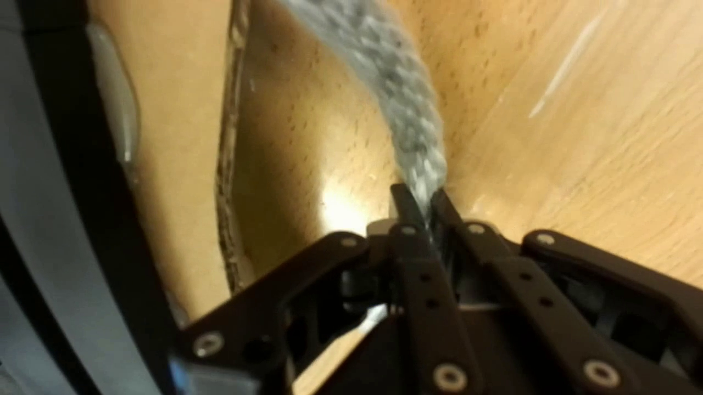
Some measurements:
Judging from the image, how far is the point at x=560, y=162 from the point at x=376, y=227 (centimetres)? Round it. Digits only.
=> 7
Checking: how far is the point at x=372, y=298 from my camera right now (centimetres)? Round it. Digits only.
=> 12
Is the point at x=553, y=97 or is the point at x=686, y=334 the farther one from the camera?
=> point at x=553, y=97
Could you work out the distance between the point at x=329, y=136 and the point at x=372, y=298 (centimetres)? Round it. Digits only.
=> 7
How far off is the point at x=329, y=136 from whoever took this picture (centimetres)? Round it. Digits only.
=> 16
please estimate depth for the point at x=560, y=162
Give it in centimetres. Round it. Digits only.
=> 15
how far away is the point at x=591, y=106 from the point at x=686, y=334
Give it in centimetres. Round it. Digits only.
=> 8
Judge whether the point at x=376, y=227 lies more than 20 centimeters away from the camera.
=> nope
